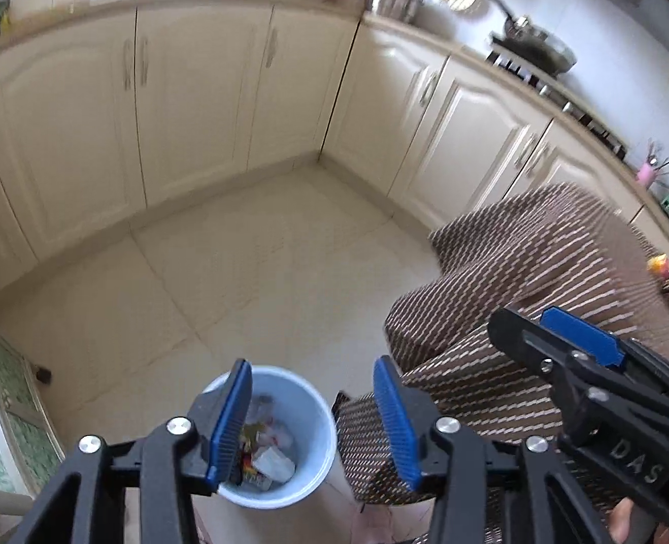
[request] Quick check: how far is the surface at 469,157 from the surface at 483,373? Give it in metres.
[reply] 0.947
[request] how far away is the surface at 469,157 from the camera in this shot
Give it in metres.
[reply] 0.988
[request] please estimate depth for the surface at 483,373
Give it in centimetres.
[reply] 26.1
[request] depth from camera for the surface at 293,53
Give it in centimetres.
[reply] 88.9
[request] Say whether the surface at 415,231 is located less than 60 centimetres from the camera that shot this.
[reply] Nope
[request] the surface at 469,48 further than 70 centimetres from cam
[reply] Yep
